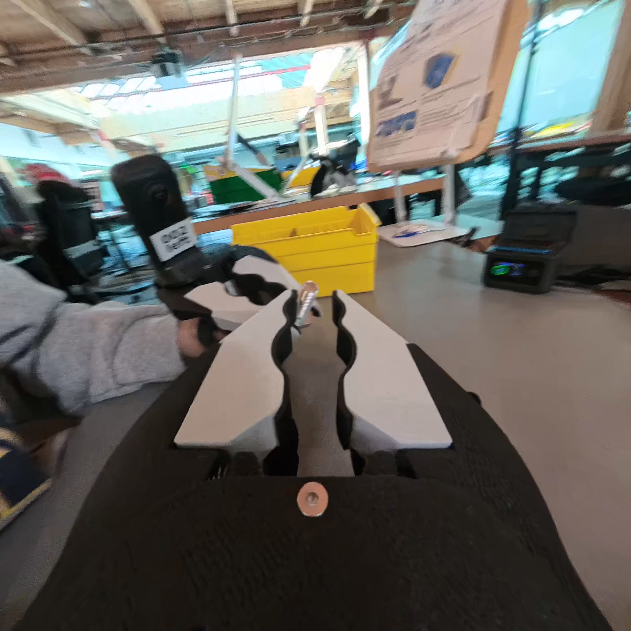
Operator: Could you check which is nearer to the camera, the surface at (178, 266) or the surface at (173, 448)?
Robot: surface at (173, 448)
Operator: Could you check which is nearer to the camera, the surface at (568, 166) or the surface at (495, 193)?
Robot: surface at (568, 166)
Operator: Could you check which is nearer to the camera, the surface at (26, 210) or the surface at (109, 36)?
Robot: surface at (26, 210)
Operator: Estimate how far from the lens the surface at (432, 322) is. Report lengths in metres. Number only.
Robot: 0.31
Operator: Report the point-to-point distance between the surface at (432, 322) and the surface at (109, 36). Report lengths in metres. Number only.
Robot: 6.76
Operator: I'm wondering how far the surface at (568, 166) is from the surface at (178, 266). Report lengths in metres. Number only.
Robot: 2.12
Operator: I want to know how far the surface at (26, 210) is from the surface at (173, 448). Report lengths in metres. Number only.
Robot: 2.59
